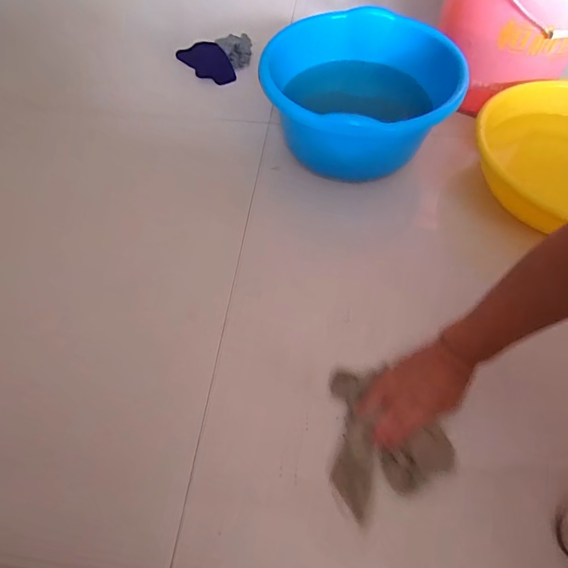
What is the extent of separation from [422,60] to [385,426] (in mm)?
702

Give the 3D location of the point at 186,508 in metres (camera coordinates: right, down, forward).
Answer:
(-0.118, 0.271, 0.465)

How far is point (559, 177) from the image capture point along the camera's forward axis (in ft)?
2.53

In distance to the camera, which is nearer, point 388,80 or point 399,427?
point 399,427

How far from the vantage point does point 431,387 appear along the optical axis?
0.48m

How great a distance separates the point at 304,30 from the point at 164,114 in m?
0.34

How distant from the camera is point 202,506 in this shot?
47.1 centimetres

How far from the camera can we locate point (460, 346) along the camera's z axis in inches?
18.28

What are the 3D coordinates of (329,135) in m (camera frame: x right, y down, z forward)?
(0.072, -0.236, 0.612)

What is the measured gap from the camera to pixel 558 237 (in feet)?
1.16

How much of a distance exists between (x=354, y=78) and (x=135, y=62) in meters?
0.51

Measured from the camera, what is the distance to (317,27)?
2.516ft

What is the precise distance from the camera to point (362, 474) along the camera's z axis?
453 mm

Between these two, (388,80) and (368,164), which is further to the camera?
(388,80)

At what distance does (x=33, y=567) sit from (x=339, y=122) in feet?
2.26

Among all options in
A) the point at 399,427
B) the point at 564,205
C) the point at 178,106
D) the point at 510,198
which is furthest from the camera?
the point at 178,106

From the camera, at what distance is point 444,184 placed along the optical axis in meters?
0.81

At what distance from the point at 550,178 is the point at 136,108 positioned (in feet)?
2.91

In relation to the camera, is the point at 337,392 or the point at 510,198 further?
the point at 510,198

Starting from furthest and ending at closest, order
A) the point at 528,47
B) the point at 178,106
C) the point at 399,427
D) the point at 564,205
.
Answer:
the point at 178,106 > the point at 564,205 > the point at 528,47 > the point at 399,427

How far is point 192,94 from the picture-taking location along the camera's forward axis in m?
0.89

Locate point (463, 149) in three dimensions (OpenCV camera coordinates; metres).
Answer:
(0.370, -0.278, 0.794)

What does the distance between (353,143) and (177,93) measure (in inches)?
19.50
